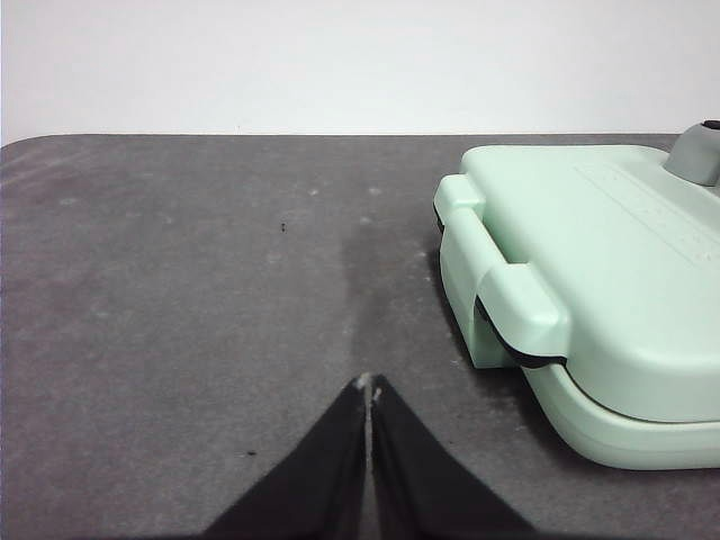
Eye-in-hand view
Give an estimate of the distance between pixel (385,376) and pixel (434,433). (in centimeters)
4.8 cm

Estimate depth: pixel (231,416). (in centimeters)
27.1 cm

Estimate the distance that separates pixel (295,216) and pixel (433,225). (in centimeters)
12.9 cm

